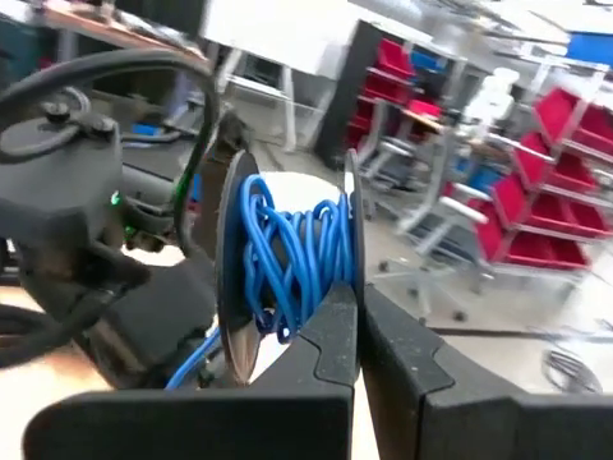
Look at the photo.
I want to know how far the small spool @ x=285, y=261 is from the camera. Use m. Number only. 0.12
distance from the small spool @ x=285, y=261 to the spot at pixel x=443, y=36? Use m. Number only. 5.97
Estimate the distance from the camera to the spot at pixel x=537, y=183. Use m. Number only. 2.85
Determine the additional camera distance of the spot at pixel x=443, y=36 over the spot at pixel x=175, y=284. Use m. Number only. 5.04
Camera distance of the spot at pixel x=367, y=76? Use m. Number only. 4.49
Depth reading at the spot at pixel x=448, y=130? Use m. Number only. 2.48
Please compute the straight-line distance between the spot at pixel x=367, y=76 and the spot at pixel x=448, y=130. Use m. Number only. 2.29
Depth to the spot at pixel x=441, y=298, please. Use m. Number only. 2.83
